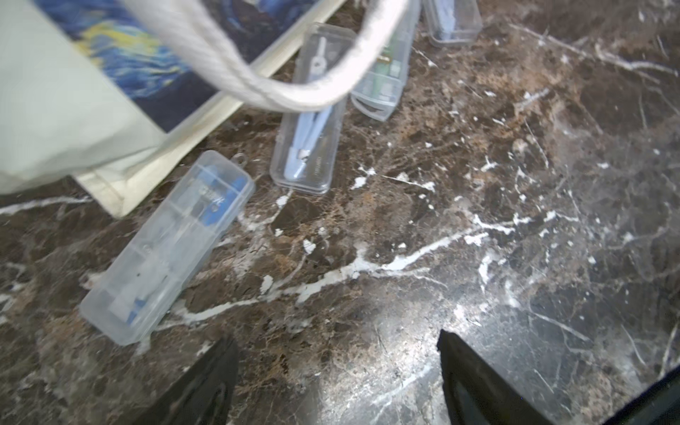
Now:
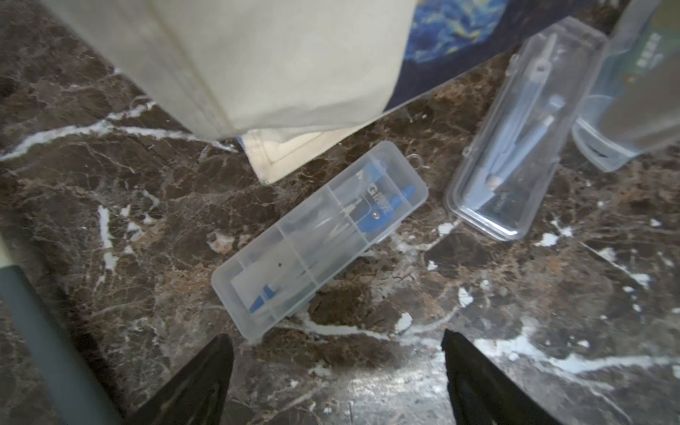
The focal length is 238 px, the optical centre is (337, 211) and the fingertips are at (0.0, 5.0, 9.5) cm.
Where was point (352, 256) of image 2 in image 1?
[206, 248]
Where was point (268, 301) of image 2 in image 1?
[141, 310]
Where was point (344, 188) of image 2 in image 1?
[184, 197]
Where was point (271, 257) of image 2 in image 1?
[132, 272]
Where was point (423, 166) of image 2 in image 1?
[253, 160]
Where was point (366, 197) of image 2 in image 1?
[200, 198]
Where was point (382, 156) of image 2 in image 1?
[208, 163]
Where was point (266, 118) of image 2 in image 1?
[50, 164]
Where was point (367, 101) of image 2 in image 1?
[133, 130]
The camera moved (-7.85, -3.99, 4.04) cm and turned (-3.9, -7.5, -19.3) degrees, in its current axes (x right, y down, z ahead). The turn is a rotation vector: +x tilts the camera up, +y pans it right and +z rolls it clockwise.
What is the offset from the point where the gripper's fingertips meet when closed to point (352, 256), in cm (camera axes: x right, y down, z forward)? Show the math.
In image 1: (206, 248)
Lens distortion: small
With the camera's turn undone = (206, 248) rotated by (3.9, 7.5, 19.3) degrees = (242, 193)
Parallax in x = 242 − 352 = -110 px
Pixels from centre = 242 − 337 = -95 px
Depth = (focal length × move right − pixels from centre × move ahead) / parallax = (238 × (-7.85) − (-95) × 4.04) / (-110) = (-1868.3 − (-383.8)) / (-110) = -1484.5 / (-110) = 13.5 cm
Right of the camera ≈ 0.8 cm
Down from the camera ≈ 2.4 cm
From the fingertips = (right, down, depth) − fingertips = (0.8, 2.4, 13.5) − (0.0, 5.0, 9.5) = (0.8, -2.6, 4.0) cm
Would closing now pinch that exact spot? no
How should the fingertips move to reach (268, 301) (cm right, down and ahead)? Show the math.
In image 1: (141, 310)
Lens distortion: small
With the camera's turn undone = (141, 310) rotated by (3.9, 7.5, 19.3) degrees = (174, 226)
Parallax in x = 174 − 268 = -94 px
Pixels from centre = 174 − 337 = -163 px
Depth = (focal length × move right − pixels from centre × move ahead) / parallax = (238 × (-7.85) − (-163) × 4.04) / (-94) = (-1868.3 − (-658.52)) / (-94) = -1209.78 / (-94) = 12.9 cm
Right of the camera ≈ -3.7 cm
Down from the camera ≈ 4.5 cm
From the fingertips = (right, down, depth) − fingertips = (-3.7, 4.5, 12.9) − (0.0, 5.0, 9.5) = (-3.7, -0.5, 3.4) cm
Would closing now pinch that exact spot? no
